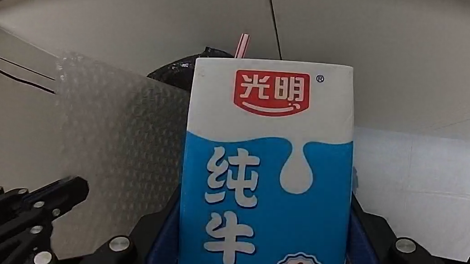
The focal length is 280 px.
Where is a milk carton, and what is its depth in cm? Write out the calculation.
Location: (267, 160)
Edges: (181, 188), (350, 200)
Size in pixels = sqrt((350 - 181)**2 + (200 - 188)**2) = 169 px
Actual size ~ 6.2 cm
Distance from the camera = focal length * actual size / size in pixels = 280 * 6.2 / 169 = 10.3 cm
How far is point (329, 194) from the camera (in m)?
0.096
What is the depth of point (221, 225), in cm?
9.5
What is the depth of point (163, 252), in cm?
8.1
